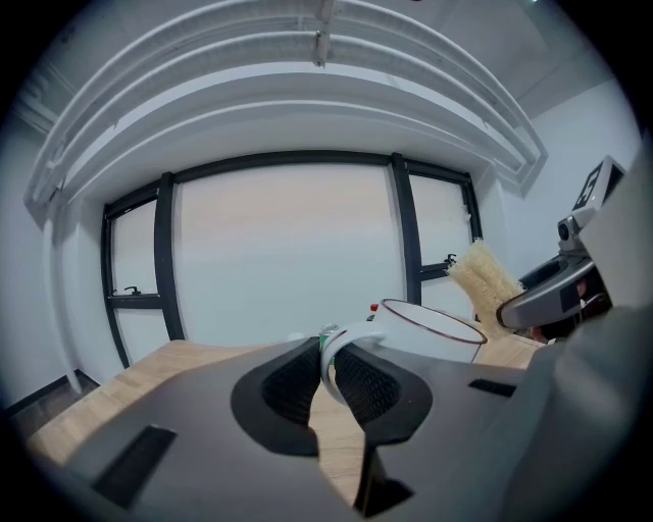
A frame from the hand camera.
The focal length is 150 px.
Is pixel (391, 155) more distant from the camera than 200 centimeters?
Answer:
no
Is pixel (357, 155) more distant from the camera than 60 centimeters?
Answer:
yes
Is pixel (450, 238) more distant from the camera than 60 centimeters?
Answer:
yes
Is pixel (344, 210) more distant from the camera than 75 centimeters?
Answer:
yes
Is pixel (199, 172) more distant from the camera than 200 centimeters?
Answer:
no
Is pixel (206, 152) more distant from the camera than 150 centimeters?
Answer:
no
